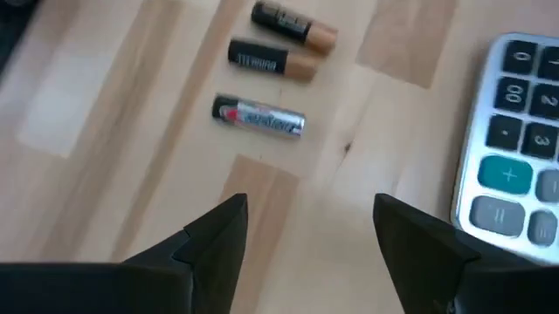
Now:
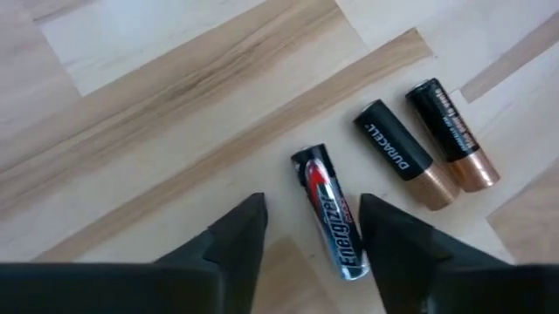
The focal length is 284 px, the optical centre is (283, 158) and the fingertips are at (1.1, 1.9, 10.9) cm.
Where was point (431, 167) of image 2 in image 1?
[288, 56]
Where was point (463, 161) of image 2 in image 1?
[309, 38]
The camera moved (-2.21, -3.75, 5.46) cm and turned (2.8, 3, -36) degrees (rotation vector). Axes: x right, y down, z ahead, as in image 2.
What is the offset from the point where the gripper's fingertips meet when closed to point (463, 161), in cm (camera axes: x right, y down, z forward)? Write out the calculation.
In image 1: (309, 38)
Lens distortion: small
With the camera's turn undone = (309, 38) rotated by (-2.8, -3, 36) degrees = (354, 87)
Disparity in x = 354 - 463 = -109 px
Pixels from centre = 354 - 283 = 71 px
Depth = (focal length · move right - pixels from centre · move ahead) / disparity = (284 · (-2.21) - 71 · 5.46) / (-109) = (-627.64 - 387.66) / (-109) = -1015.3 / (-109) = 9.3 cm
Right of the camera = (x - centre x) · depth / focal length = (463 - 283) · 9.3 / 284 = 5.9 cm
Down from the camera = (y - centre y) · depth / focal length = (161 - 158) · 9.3 / 284 = 0.1 cm
Offset = (right, down, depth) - fingertips = (5.9, 0.1, 9.3) - (1.1, 1.9, 10.9) = (4.8, -1.8, -1.6) cm
Would the fingertips close on that exact spot? no
